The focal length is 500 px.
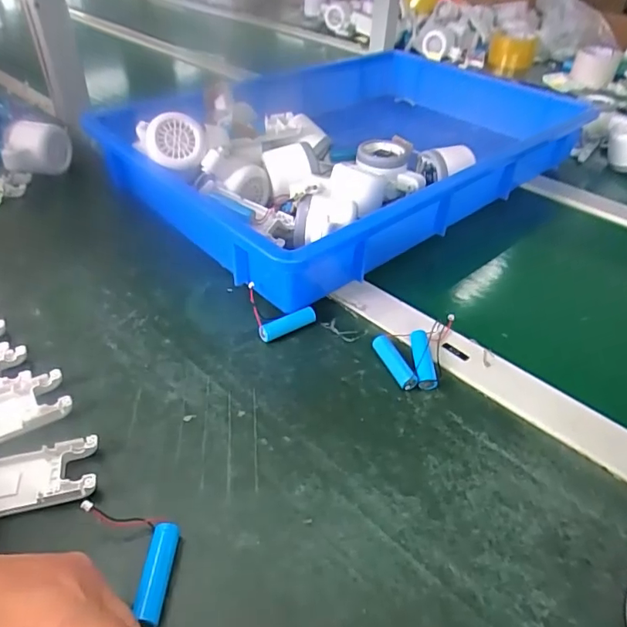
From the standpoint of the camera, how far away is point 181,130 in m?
0.483

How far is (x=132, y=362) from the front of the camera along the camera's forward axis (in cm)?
38.9

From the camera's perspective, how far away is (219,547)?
0.942 ft

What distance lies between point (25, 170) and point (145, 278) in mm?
252

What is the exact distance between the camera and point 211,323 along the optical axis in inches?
16.53

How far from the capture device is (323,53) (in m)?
1.113

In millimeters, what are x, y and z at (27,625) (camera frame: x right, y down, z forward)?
(-108, 118, 188)

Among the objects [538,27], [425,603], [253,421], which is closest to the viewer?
[425,603]

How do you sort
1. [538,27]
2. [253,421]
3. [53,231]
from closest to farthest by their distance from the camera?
[253,421] → [53,231] → [538,27]

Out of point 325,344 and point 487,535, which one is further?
point 325,344

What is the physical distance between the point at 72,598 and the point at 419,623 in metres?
0.172

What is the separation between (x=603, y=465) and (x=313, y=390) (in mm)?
205

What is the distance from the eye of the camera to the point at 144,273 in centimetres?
47.6

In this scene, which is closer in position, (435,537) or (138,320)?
(435,537)

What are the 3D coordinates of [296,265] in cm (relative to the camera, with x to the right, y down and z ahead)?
(-1.3, -3.6, 37.1)

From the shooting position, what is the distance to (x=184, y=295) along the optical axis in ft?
1.463

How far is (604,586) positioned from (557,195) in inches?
18.22

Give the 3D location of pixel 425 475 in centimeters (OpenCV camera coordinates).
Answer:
(7.4, 10.6, 32.6)

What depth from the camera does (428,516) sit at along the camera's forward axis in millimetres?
306

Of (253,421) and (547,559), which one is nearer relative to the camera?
(547,559)

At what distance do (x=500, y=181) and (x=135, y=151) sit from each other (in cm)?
39.7

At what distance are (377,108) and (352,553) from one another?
0.712m

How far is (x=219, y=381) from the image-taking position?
38.0 cm
